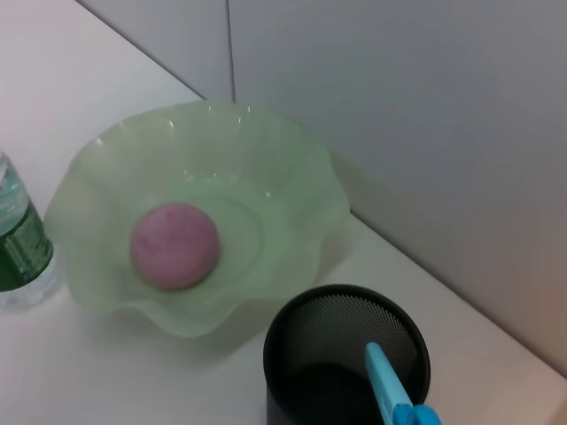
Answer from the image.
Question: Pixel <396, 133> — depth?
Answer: 371 mm

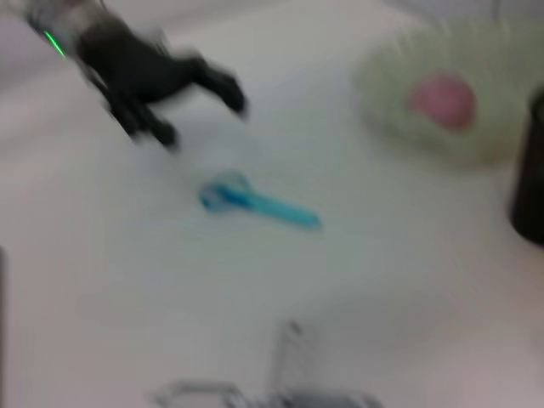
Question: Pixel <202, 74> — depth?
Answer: 467 mm

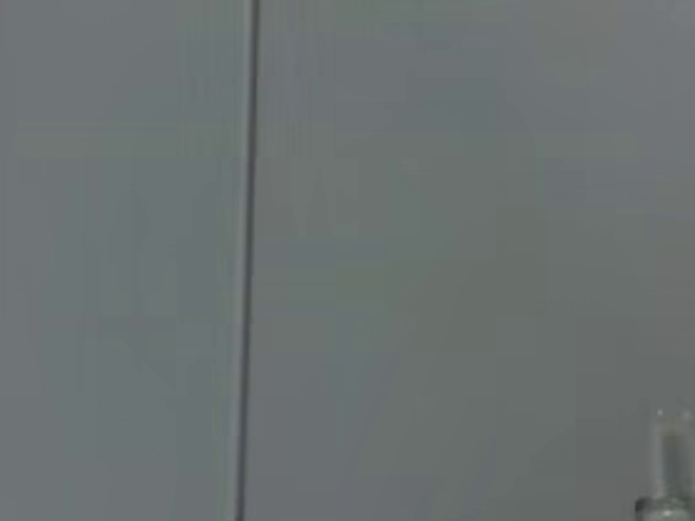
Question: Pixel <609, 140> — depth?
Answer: 375 mm

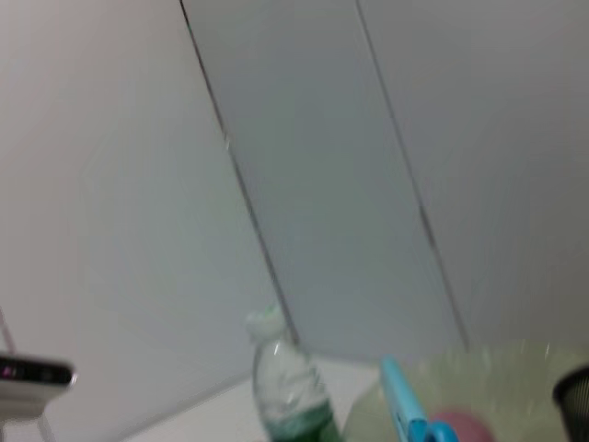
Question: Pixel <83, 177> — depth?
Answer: 807 mm

